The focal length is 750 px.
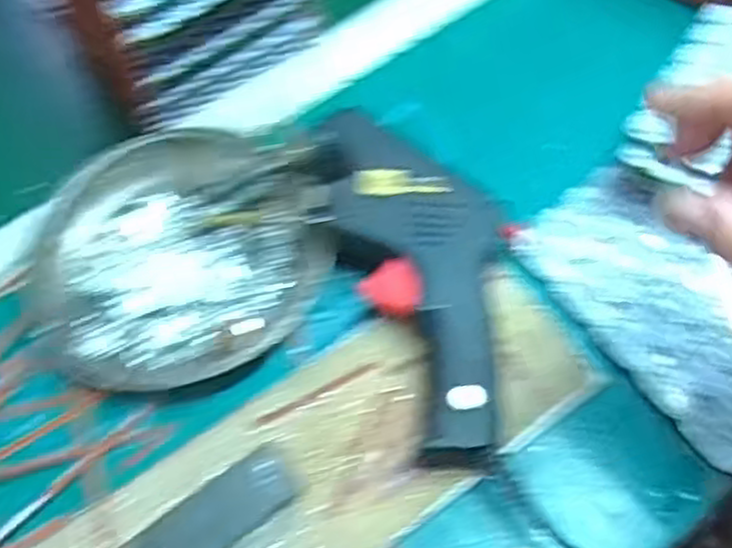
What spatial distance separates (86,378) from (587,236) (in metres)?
0.255

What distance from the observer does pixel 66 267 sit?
15.39 inches

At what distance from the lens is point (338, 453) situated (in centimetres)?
33.4

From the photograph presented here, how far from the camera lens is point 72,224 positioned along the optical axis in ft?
1.311

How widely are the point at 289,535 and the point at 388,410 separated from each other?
0.224ft

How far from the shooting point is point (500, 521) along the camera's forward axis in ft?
1.048

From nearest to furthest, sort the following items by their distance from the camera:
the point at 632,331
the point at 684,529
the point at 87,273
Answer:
the point at 684,529
the point at 632,331
the point at 87,273

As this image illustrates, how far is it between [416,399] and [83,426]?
0.152 meters

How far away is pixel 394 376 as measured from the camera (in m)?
0.350

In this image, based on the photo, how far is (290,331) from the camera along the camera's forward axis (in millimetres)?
368

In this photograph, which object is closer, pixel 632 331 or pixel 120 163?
pixel 632 331

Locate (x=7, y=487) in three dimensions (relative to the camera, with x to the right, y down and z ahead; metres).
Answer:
(-0.158, 0.095, 0.344)

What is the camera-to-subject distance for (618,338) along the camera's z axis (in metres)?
0.353

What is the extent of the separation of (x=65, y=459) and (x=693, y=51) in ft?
1.189

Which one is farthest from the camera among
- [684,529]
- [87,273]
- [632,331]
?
[87,273]

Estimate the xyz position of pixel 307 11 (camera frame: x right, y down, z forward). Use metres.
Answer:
(-0.033, -0.153, 0.445)

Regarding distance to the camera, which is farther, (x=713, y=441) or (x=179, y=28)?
(x=179, y=28)

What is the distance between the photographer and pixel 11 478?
0.347m

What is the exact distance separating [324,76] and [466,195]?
0.147 meters

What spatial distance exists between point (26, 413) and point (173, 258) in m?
0.099

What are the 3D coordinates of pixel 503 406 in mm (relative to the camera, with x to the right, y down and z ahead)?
(61, 59, 332)

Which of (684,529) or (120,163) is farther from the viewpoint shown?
(120,163)

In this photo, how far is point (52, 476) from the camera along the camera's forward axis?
345mm
